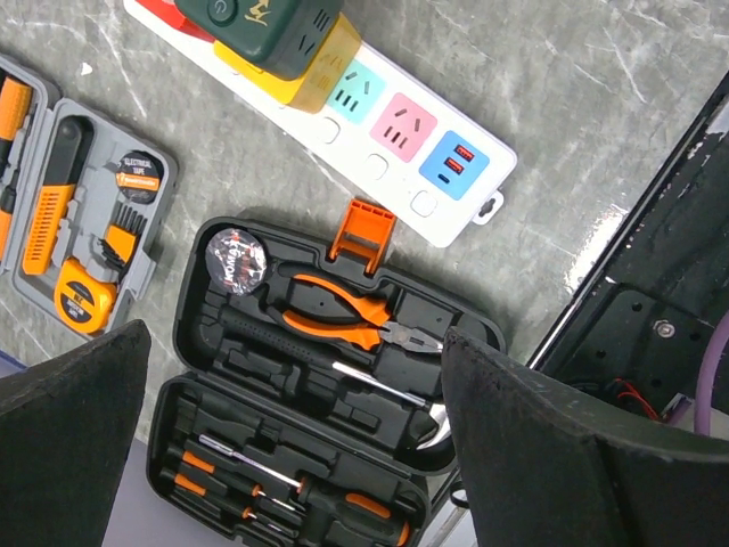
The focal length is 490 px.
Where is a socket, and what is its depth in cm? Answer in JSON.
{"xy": [406, 125], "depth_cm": 32.5}
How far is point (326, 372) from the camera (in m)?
0.41
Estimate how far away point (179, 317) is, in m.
0.41
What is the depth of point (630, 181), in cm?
31.9
